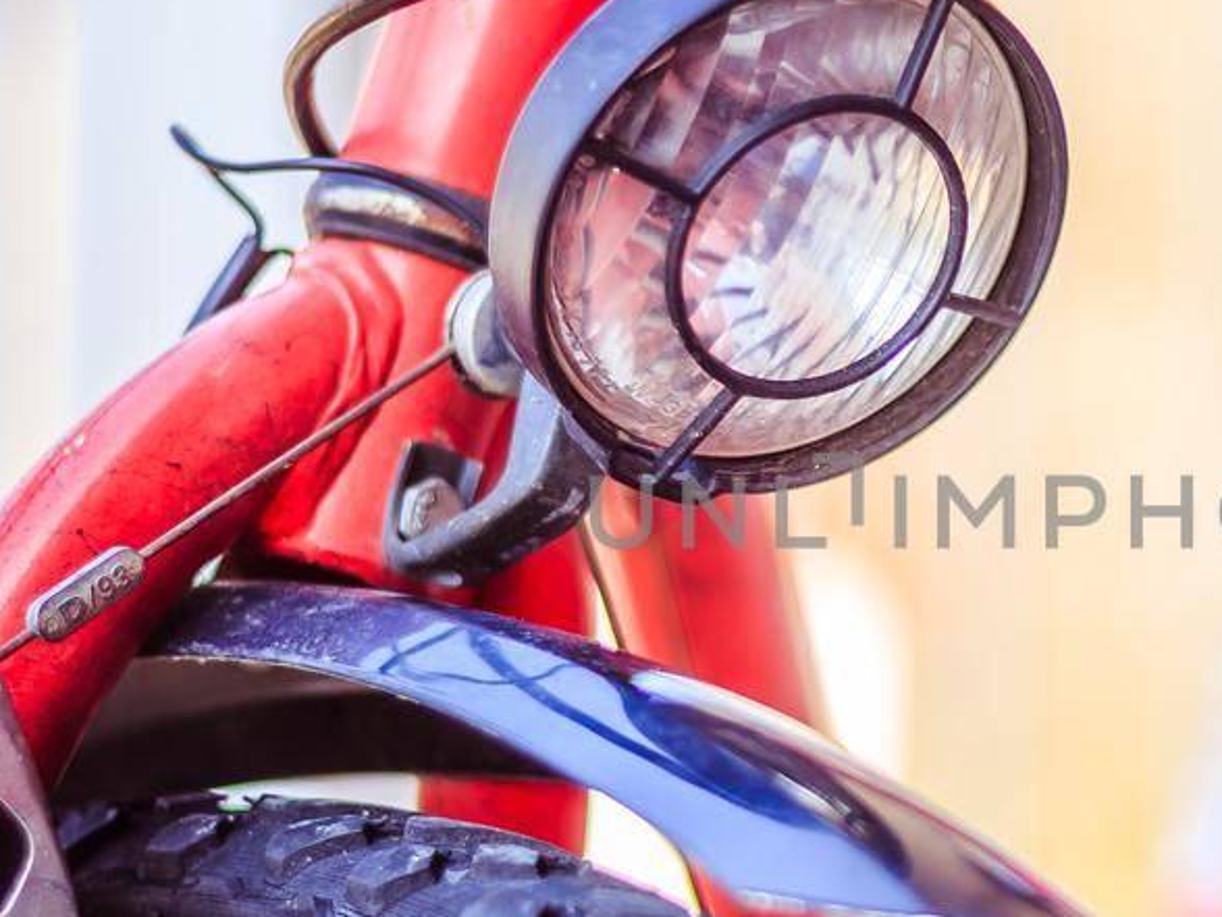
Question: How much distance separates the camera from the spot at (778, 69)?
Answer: 445 millimeters

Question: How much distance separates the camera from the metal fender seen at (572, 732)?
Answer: 453 millimeters

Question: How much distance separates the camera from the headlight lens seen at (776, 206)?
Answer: 455 millimeters

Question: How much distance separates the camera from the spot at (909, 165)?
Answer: 461 millimeters

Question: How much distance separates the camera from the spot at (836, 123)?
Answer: 453 millimeters

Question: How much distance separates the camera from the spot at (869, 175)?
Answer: 459 millimeters

